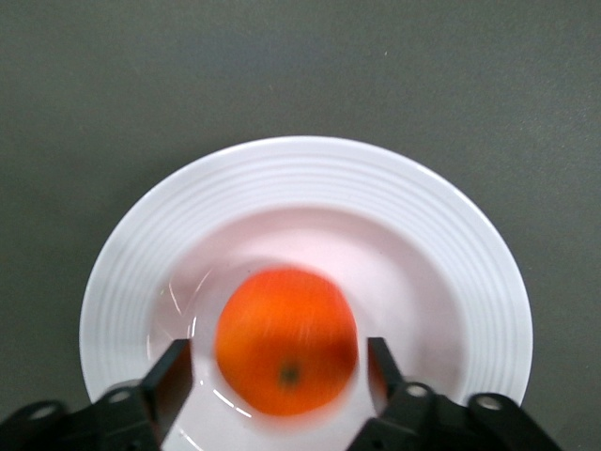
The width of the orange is 2.4 inches.
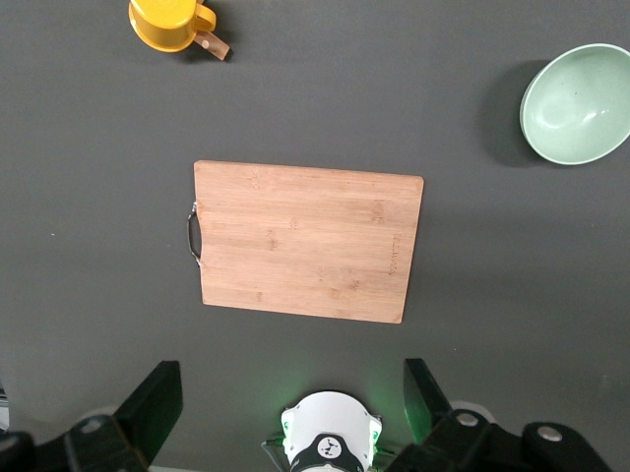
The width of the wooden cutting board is 12.8 inches.
